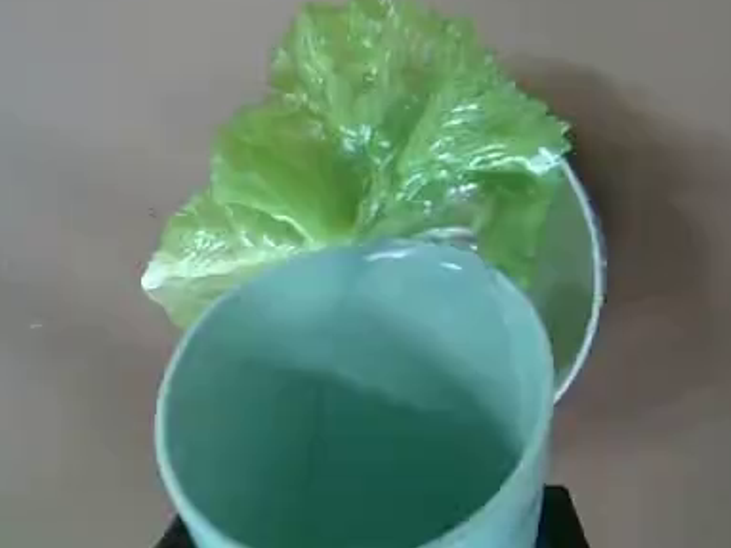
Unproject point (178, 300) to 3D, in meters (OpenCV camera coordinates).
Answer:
(-0.070, 0.010, 0.284)

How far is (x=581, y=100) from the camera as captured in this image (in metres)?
0.25

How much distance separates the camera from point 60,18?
405 mm

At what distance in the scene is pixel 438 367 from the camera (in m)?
0.16

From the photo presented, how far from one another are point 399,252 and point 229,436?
49mm

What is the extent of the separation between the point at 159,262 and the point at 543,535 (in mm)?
192

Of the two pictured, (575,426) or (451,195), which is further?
(575,426)

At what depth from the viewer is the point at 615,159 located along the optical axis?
9.75 inches

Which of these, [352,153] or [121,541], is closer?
[352,153]

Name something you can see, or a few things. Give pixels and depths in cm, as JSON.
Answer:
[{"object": "lettuce", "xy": [367, 146], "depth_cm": 24.1}, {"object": "smaller grey dish", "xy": [575, 287], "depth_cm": 21.5}]

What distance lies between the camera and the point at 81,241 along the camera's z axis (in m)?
0.41

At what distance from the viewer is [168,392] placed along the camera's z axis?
129mm

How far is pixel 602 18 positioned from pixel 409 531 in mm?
178

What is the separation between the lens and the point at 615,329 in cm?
25.4

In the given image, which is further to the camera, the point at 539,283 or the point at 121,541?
the point at 121,541

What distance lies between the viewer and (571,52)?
25.2 centimetres

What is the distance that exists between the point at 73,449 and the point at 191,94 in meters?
0.22

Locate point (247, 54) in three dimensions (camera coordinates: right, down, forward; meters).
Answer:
(-0.053, -0.099, 0.335)
